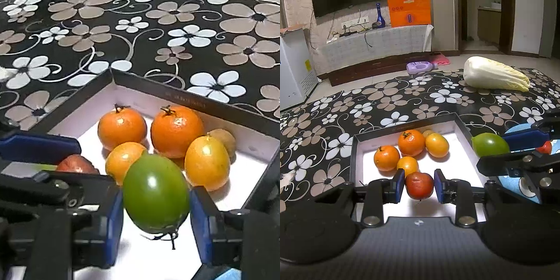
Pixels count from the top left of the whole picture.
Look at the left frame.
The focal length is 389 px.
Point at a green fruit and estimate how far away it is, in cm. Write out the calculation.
Location: (155, 192)
Edges: (134, 224), (176, 166)
Apparent size = √((176 - 134)² + (224 - 166)²) = 72 px
Physical size ≈ 2.8 cm
Depth = focal length · physical size / apparent size = 389 · 2.8 / 72 = 15.1 cm
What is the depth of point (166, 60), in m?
0.43
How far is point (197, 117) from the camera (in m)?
0.29
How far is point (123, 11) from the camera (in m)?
0.54
